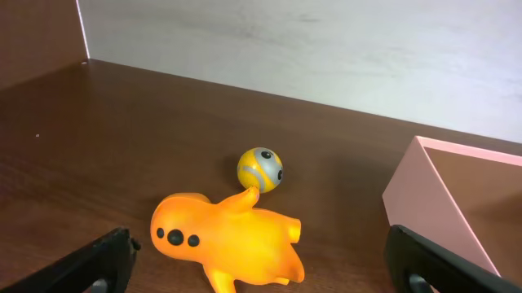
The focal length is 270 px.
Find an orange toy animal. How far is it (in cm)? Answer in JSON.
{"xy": [231, 236], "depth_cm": 21.4}
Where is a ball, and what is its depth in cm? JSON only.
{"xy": [259, 166], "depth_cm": 30.6}
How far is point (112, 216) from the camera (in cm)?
28.5
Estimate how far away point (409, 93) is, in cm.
56.0
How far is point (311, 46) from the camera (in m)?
0.547
